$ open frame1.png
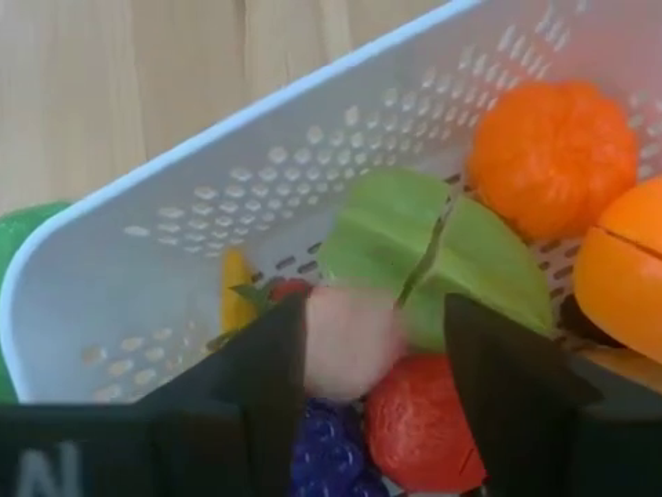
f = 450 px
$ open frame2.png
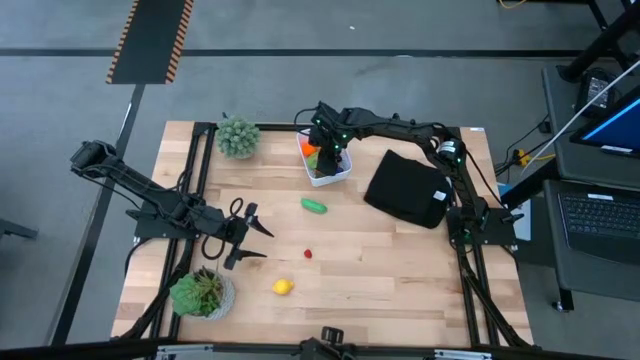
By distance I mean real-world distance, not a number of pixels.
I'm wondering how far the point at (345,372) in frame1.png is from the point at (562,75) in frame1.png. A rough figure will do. It comes to 4 inches.
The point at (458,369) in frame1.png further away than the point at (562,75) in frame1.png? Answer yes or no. No.
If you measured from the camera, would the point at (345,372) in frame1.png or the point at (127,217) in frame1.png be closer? The point at (127,217) in frame1.png is closer.
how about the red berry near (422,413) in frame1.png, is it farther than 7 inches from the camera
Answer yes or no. No.
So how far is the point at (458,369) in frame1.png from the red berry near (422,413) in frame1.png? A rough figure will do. They're about 2 inches apart.
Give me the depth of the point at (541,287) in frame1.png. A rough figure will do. 6 inches from the camera.
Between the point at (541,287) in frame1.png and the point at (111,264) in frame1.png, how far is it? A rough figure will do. It's about 5 inches.
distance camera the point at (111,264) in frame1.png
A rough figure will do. Estimated at 5 inches.
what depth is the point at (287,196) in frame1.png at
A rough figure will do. 6 inches.
